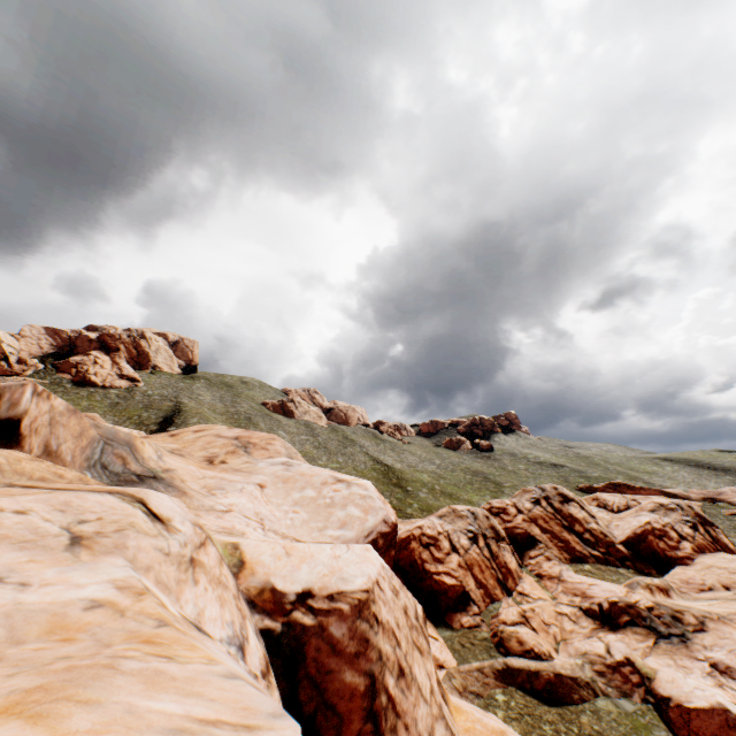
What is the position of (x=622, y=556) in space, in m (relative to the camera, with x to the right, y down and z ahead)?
(29.33, 21.65, 42.38)

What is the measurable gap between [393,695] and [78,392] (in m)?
84.2

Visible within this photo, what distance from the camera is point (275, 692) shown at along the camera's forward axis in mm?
7309

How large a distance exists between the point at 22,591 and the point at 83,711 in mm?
3323

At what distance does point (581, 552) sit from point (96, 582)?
51047 mm

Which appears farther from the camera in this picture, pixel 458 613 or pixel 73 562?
pixel 458 613

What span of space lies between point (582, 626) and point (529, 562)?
10.3 meters

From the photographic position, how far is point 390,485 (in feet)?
205

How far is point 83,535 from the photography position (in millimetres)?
6156

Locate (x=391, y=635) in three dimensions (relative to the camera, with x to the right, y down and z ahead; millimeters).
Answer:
(663, 7515, 10344)

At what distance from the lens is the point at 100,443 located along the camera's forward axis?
526 inches

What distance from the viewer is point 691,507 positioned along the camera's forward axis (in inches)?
1941

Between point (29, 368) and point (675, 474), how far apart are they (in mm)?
135758

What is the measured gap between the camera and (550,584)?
37.2 m

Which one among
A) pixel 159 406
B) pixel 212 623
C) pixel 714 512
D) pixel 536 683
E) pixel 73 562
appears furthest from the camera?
pixel 159 406

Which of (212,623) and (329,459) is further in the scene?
(329,459)

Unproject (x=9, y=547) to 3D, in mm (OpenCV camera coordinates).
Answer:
(-5152, 2589, 5293)

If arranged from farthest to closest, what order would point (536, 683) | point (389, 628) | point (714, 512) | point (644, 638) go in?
1. point (714, 512)
2. point (644, 638)
3. point (536, 683)
4. point (389, 628)

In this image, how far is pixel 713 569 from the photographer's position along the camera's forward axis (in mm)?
38219

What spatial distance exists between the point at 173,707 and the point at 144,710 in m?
0.18

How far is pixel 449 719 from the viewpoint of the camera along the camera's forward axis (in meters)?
11.3

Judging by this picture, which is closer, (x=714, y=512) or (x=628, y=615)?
(x=628, y=615)

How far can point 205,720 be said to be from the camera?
8.00 ft
